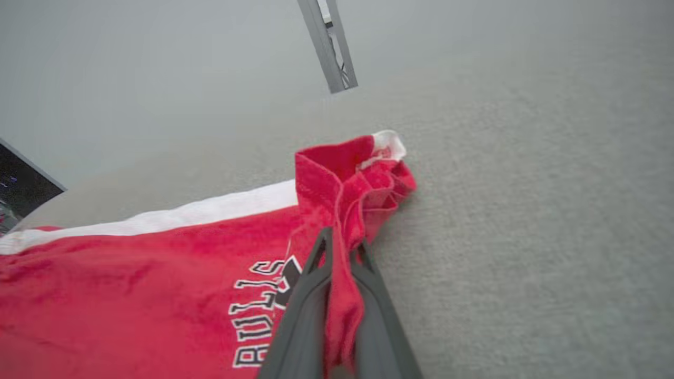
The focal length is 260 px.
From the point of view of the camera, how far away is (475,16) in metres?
0.49

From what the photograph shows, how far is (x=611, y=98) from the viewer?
16.1 centimetres

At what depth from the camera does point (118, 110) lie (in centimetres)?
65.7

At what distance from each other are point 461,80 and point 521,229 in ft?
0.58

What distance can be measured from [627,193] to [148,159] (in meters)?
0.50

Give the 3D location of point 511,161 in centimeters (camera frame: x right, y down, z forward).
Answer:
(10.1, -2.9, 14.8)

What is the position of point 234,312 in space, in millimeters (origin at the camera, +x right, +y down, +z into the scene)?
(-50, 49, 126)

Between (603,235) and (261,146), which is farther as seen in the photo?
(261,146)

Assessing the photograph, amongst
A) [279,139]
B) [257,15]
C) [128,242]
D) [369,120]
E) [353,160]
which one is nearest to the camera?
[353,160]

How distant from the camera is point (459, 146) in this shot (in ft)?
0.56

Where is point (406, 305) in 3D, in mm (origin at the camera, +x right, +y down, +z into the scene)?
(30, 41, 113)

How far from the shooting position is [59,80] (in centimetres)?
60.2

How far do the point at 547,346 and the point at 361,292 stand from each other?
0.246 feet

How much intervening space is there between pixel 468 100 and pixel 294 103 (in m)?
0.51

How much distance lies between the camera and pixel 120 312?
0.14 meters

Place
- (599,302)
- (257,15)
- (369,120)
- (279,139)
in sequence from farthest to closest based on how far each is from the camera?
(257,15)
(279,139)
(369,120)
(599,302)

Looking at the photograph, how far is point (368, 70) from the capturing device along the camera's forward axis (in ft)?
1.92

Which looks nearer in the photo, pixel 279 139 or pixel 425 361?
pixel 425 361

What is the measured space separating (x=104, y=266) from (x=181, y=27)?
0.58 meters

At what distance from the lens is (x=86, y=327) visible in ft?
0.47

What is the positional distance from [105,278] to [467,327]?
0.21 m

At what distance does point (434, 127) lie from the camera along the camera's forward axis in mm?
194
